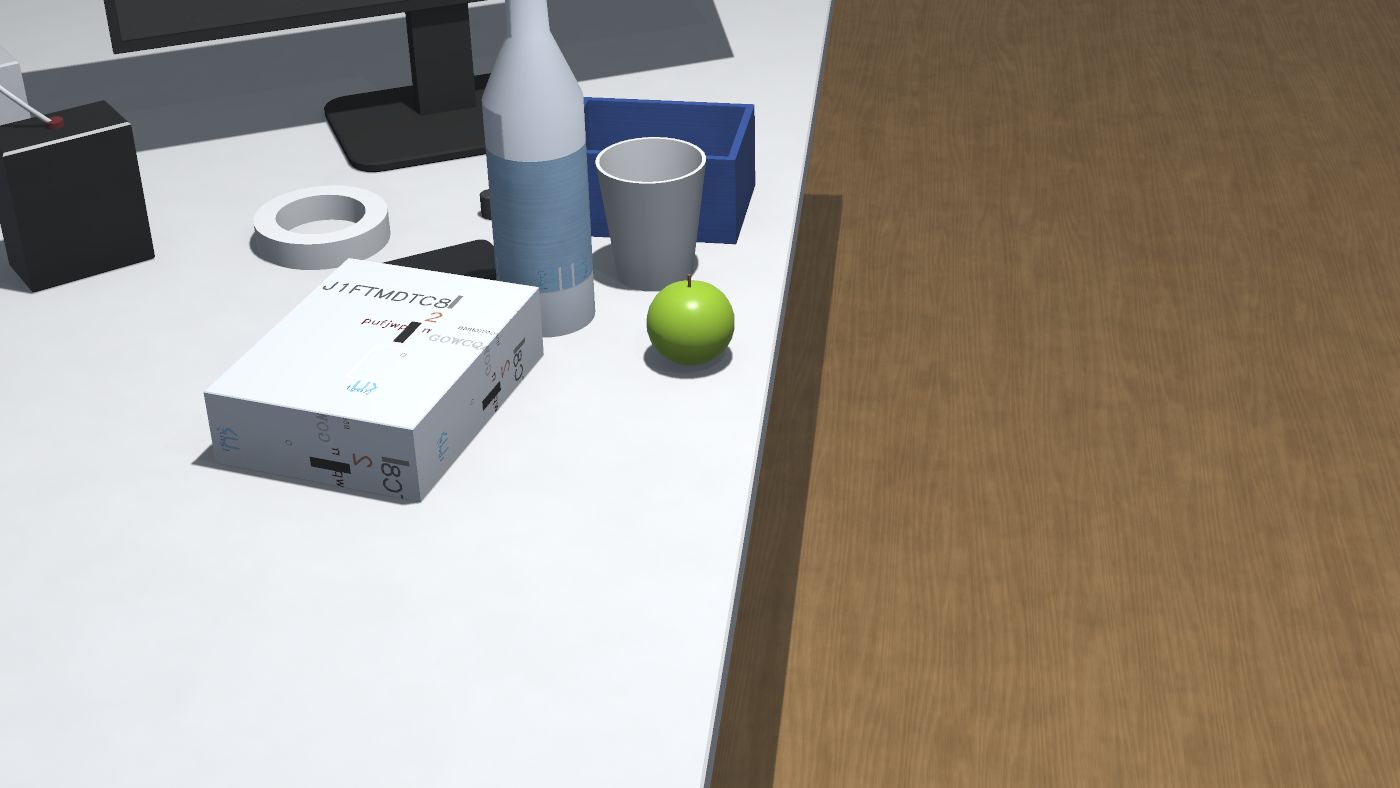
Does the monitor seen at 355,120 sit beyond the 1 meter mark from the camera? Answer yes or no.
Yes
Does the box seen at 377,378 sit beyond the 2 meters mark from the camera? Answer yes or no.
No
Does the point at 1084,531 sit beyond the 2 meters mark from the camera? Answer yes or no.
Yes
Does the cup seen at 652,209 sit beyond the 3.5 meters mark from the camera? Answer yes or no.
No
Does the point at 297,31 sit beyond the 1.5 meters mark from the camera? Answer yes or no.
Yes
Does the point at 1159,186 sit beyond the 8.9 meters mark from the camera? Answer yes or no.
No
From where this photo was taken, how far away is the point at 1192,441? A rough figure will do.
3.1 meters
In this image, which is closer: the point at 626,469 or the point at 754,524?
The point at 626,469
